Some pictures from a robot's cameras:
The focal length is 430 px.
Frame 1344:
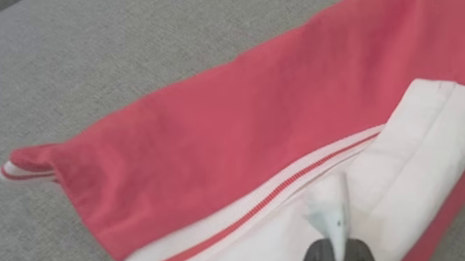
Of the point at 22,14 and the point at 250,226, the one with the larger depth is the point at 22,14.
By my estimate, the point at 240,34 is 10.7 in from the camera.
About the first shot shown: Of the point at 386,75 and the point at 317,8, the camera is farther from the point at 317,8.
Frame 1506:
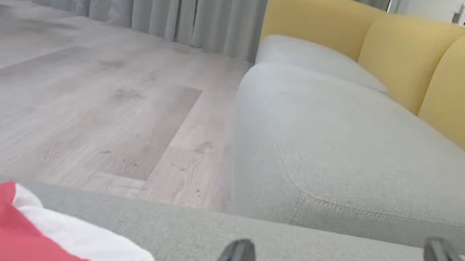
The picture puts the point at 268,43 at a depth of 92.8 in.
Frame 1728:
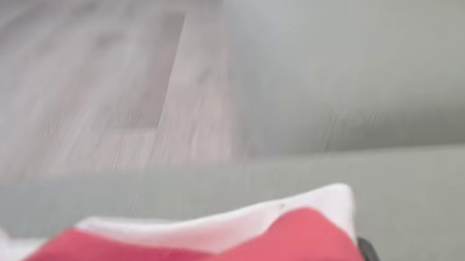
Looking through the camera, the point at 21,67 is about 63.1 in away.
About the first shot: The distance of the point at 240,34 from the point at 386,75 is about 3.6 in.
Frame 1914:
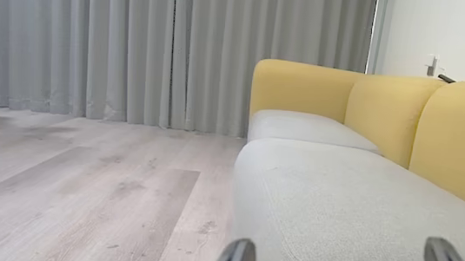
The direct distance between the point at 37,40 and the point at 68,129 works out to 33.7 in.
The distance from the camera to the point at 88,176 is 82.0 in.
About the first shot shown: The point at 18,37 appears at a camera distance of 12.0 in.
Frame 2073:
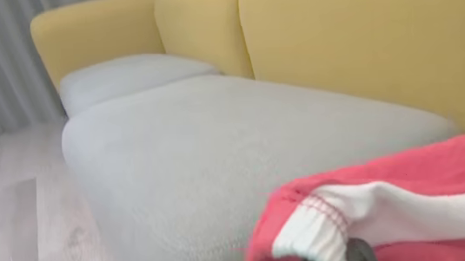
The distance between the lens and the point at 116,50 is 106.0 in.
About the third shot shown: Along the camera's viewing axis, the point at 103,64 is 63.3 in out.
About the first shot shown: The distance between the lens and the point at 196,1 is 11.8 in.
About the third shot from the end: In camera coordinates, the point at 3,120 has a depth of 49.6 in.
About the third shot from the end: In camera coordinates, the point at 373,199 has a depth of 10.0 in.
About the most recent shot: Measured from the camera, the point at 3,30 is 127.9 in away.
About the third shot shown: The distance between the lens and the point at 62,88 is 56.6 in.
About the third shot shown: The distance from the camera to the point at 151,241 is 5.0 in.
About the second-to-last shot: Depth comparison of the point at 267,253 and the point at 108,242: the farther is the point at 108,242.
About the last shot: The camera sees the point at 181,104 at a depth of 45.6 in.
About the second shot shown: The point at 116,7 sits 140.7 in from the camera.
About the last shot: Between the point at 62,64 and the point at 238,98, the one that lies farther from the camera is the point at 62,64.
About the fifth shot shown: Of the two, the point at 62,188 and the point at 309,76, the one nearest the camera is the point at 309,76.
